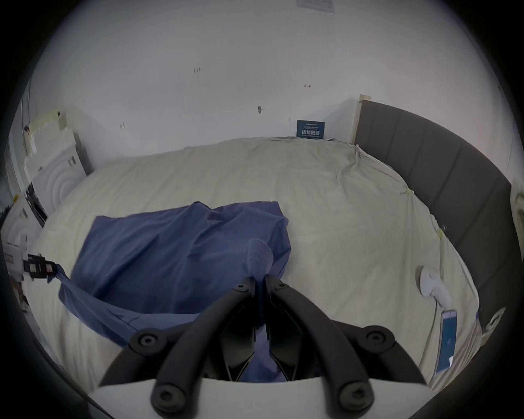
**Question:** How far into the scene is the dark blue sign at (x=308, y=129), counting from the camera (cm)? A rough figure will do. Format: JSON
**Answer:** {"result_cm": 84}

